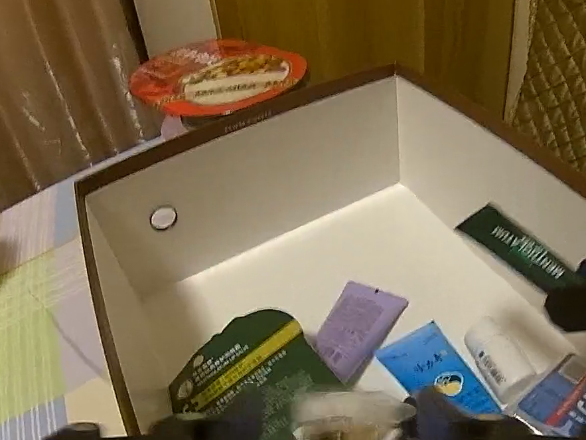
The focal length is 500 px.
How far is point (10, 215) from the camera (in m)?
0.46
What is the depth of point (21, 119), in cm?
113.8
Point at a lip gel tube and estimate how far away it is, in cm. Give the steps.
Pixel: (365, 314)
Endpoints: (330, 312), (379, 344)
Apparent size = √((379 − 330)² + (344 − 312)²) = 59 px
True size ≈ 3.8 cm
Distance = focal length × true size / apparent size = 500 × 3.8 / 59 = 32.2 cm
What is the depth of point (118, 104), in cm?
125.3
